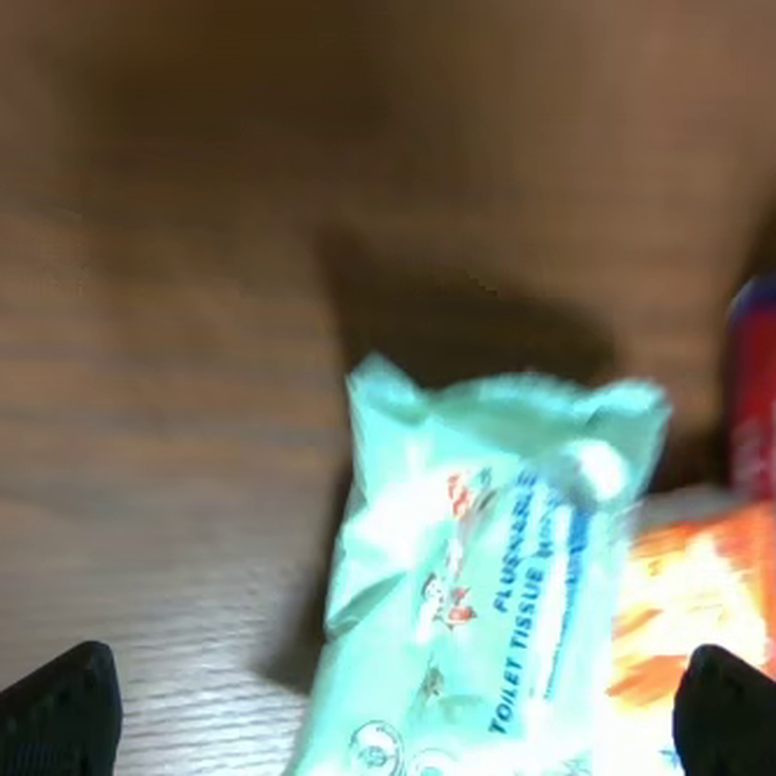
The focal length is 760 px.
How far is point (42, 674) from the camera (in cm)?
8.3
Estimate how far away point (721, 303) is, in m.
0.21
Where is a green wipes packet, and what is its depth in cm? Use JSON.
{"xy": [505, 463], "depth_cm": 15.5}
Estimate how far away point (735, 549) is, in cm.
18.5
